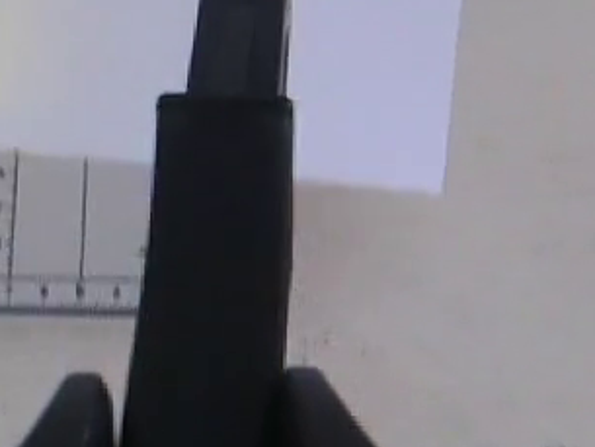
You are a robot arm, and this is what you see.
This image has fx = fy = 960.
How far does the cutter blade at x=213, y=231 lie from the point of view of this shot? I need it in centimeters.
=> 10 cm
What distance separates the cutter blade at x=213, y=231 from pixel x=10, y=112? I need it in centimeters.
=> 17 cm
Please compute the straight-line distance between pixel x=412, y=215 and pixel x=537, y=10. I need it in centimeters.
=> 7 cm
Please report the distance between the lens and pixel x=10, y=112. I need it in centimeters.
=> 25 cm
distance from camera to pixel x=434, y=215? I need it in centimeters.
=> 28 cm
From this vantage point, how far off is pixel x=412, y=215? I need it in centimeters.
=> 28 cm
